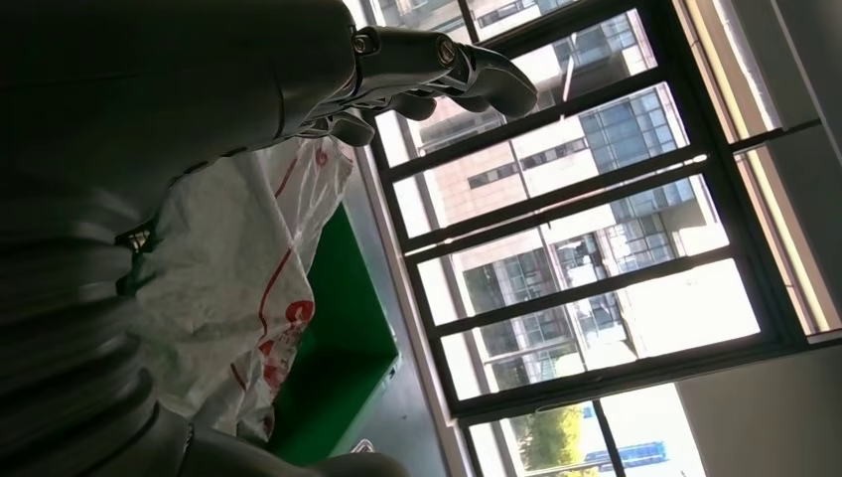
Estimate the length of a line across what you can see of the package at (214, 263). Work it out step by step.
Actual size ≈ 14.4 cm
Endpoints: (150, 240), (312, 298)
Apparent size = √((312 − 150)² + (298 − 240)²) = 172 px
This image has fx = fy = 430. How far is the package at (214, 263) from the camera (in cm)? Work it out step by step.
Distance = focal length × actual size ÷ apparent size = 430 × 14.4 ÷ 172 = 36.0 cm
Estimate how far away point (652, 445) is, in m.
2.572
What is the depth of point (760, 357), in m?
2.340
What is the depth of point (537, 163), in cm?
279.5
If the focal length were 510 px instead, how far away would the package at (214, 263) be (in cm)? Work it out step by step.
Distance = focal length × actual size ÷ apparent size = 510 × 14.4 ÷ 172 = 42.7 cm
